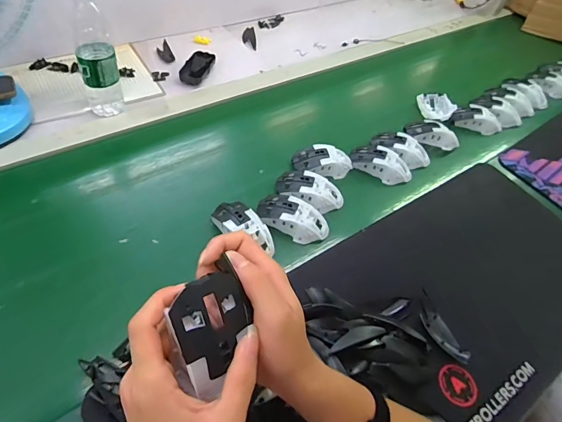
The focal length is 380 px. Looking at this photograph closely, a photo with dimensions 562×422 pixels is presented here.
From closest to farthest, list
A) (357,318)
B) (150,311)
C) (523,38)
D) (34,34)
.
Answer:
(150,311) < (357,318) < (34,34) < (523,38)

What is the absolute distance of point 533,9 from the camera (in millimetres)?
1286

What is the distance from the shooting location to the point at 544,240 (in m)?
0.676

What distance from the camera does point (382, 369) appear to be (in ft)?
1.572

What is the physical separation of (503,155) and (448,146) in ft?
0.409

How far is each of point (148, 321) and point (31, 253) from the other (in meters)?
0.942

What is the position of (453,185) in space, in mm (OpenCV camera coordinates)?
(316, -49, 731)

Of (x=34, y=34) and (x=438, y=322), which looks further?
(x=34, y=34)

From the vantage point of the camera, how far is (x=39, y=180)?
96.7 centimetres

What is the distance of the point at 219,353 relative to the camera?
0.841ft

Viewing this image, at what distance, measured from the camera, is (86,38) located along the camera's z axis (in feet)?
1.968

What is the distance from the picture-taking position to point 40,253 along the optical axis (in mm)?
1001

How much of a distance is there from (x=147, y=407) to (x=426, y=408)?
377mm

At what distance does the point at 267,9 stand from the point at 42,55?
0.614m

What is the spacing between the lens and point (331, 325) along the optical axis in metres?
0.497

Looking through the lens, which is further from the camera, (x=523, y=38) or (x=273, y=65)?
(x=523, y=38)

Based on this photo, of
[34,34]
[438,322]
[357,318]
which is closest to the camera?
[357,318]

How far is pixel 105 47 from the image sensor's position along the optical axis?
64.1cm

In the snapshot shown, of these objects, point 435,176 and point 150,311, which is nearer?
point 150,311

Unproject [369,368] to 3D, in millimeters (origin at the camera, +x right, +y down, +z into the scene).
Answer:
(106, 190, 482)

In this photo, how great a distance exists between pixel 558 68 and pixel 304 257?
3.321ft

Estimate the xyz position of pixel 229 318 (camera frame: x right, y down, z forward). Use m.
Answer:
(-0.037, 0.075, 0.269)

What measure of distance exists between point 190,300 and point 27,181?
3.039 ft
